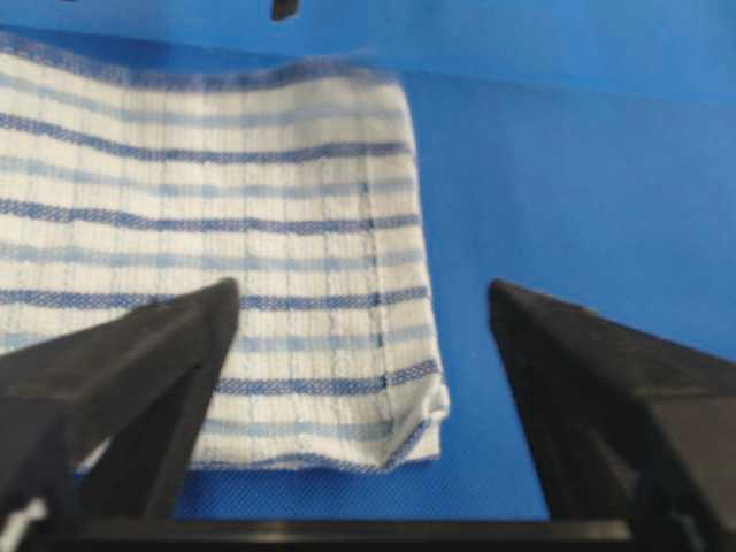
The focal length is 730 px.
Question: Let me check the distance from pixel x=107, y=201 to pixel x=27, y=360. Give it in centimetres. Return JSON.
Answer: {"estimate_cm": 13}

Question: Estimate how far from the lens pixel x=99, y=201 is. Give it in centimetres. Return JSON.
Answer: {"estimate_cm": 23}

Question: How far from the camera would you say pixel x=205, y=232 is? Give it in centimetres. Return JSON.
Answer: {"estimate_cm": 24}

